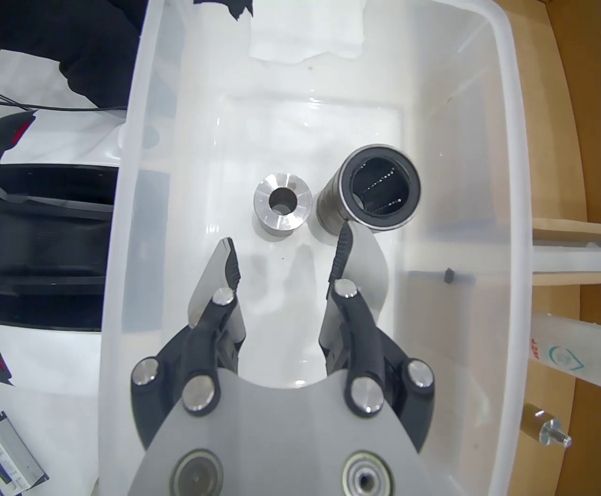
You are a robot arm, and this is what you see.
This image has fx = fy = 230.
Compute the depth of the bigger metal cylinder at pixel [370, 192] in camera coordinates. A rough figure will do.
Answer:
16 cm.
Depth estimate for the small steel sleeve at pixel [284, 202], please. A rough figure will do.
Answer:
16 cm.
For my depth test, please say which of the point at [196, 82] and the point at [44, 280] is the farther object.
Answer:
The point at [44, 280].
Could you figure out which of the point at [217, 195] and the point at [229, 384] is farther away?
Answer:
The point at [217, 195].
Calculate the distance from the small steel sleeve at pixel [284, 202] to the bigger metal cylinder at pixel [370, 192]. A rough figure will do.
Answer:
6 cm.
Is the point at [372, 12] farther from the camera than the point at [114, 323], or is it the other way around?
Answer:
The point at [372, 12].
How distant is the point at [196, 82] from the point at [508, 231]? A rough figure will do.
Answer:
22 cm.
